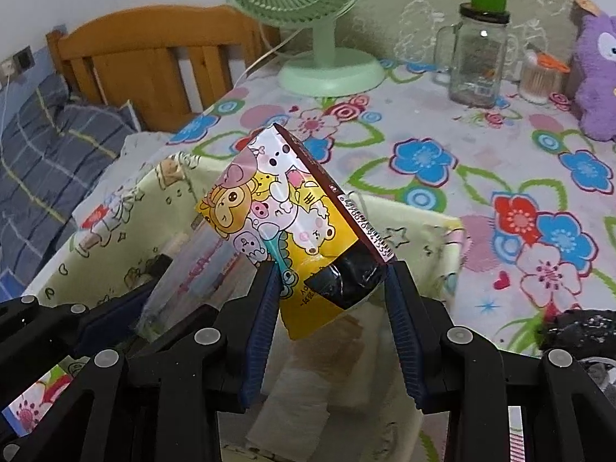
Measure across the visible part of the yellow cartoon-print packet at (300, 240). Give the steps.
Actual size ≈ 7.3 cm
Endpoints: (236, 156), (351, 307)
Apparent size = √((351 − 236)² + (307 − 156)²) = 190 px
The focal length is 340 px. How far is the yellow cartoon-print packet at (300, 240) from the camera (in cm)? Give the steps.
Distance = focal length × actual size ÷ apparent size = 340 × 7.3 ÷ 190 = 13.1 cm
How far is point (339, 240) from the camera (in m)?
0.12
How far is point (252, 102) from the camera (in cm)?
49.1
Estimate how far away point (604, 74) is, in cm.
36.3
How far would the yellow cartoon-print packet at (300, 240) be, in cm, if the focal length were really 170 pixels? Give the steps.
Distance = focal length × actual size ÷ apparent size = 170 × 7.3 ÷ 190 = 6.5 cm
